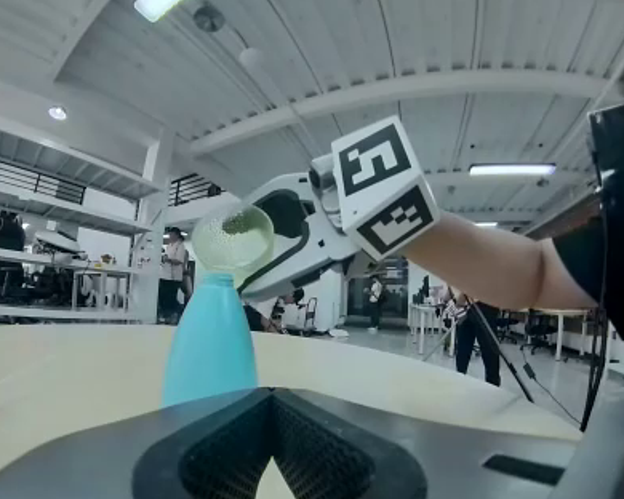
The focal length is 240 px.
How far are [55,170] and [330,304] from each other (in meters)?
5.245

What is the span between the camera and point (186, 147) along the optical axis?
2.928 meters

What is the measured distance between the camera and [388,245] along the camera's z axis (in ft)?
0.641

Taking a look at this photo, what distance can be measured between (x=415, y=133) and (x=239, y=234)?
3.331m

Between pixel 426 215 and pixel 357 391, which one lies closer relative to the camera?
pixel 426 215

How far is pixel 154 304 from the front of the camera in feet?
6.854

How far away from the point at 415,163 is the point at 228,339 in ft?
0.587

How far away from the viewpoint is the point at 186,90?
2.089 metres

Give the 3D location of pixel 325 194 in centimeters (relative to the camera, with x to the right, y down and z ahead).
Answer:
(1.2, -4.8, 20.9)

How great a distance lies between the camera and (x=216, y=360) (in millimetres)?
151

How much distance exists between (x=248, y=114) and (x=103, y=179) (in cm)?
175.0

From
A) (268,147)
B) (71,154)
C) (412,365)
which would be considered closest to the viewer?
(412,365)

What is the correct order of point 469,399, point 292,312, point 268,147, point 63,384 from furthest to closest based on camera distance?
point 292,312 > point 268,147 > point 469,399 > point 63,384

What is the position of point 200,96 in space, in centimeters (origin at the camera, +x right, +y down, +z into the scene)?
(-112.3, -168.8, 221.7)

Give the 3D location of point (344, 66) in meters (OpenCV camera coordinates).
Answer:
(0.355, -1.678, 1.990)

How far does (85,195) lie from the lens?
5225 mm

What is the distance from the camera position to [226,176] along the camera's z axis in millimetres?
3709

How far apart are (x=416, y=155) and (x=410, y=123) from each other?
0.741m

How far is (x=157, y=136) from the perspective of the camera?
8.053 feet

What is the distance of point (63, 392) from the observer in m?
0.147

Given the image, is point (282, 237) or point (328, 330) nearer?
point (282, 237)

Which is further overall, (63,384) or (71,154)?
(71,154)

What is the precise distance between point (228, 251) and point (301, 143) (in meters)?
3.302
